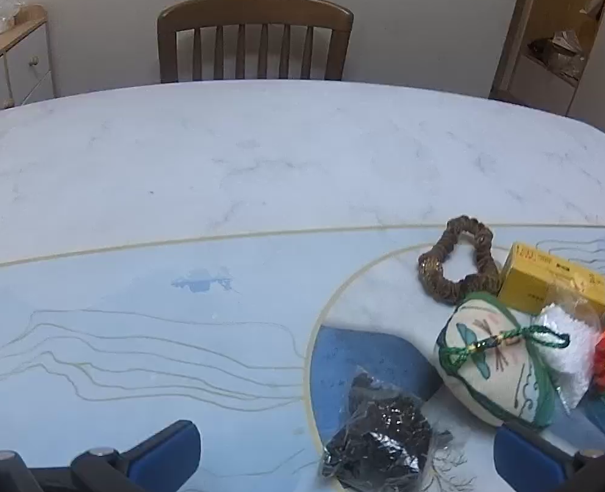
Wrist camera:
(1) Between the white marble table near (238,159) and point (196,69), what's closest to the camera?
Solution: The white marble table near (238,159)
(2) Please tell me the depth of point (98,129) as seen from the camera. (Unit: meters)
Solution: 0.425 meters
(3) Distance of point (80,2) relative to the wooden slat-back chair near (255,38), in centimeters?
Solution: 46.2 centimeters
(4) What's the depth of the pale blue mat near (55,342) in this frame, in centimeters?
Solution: 22.6 centimeters
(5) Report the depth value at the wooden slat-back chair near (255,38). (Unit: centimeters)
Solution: 103.8 centimeters
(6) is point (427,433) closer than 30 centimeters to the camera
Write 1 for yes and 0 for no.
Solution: 1
